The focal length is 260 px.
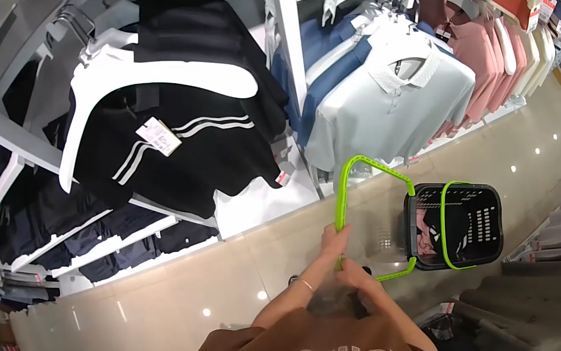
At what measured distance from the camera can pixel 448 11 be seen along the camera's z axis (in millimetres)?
567

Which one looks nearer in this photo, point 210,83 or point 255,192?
point 210,83

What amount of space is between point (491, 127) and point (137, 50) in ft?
6.466

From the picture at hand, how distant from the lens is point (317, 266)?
0.505 m

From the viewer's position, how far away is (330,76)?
0.542m

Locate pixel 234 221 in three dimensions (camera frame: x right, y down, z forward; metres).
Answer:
(-0.257, 0.253, 1.405)

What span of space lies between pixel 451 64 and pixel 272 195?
3.510ft

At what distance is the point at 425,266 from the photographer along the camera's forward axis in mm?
875

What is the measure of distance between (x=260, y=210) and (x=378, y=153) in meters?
0.684

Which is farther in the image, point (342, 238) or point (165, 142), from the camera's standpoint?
point (342, 238)

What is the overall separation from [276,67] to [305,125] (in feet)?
0.620

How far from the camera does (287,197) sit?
1.360m

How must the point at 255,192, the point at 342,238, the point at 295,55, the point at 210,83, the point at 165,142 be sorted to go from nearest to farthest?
the point at 210,83, the point at 295,55, the point at 165,142, the point at 342,238, the point at 255,192

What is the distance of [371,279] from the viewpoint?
19.30 inches

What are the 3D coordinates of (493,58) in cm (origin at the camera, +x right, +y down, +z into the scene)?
(61.4, -35.4, 50.4)

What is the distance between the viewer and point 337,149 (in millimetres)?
739

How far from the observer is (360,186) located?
1.389 m

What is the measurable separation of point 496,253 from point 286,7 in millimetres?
1256

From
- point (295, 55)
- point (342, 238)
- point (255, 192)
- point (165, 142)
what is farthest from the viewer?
point (255, 192)

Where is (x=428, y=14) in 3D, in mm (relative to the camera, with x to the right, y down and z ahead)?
(488, -568, 648)

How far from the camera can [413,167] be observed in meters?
1.378

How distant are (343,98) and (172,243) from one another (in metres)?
1.274

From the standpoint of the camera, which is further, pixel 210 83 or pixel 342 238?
pixel 342 238
